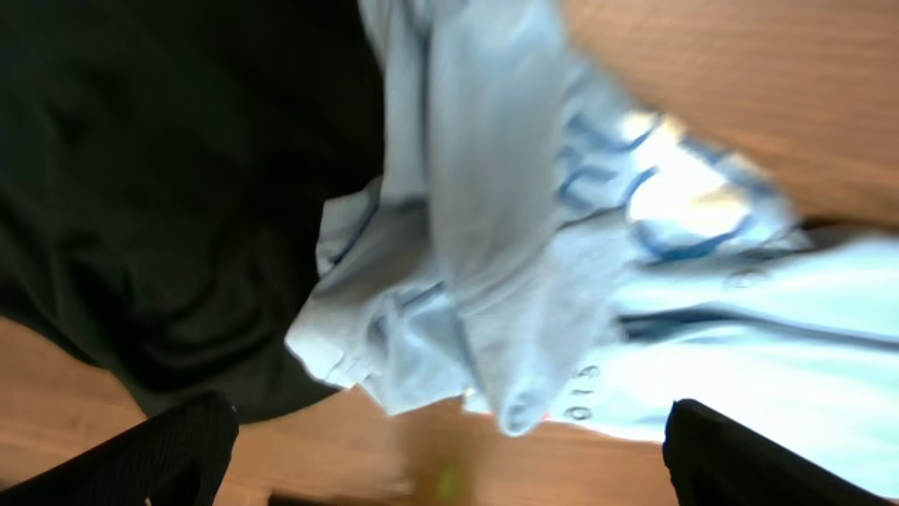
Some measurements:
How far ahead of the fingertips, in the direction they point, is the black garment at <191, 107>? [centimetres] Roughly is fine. 14 centimetres
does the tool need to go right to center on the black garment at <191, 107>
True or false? false
